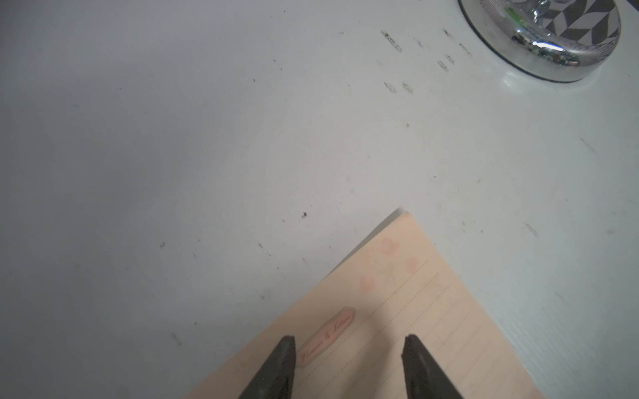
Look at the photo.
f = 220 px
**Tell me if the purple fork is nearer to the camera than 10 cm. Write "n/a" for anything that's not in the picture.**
n/a

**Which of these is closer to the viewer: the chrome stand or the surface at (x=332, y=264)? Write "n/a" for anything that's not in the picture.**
It's the surface at (x=332, y=264).

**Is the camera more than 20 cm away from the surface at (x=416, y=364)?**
No.

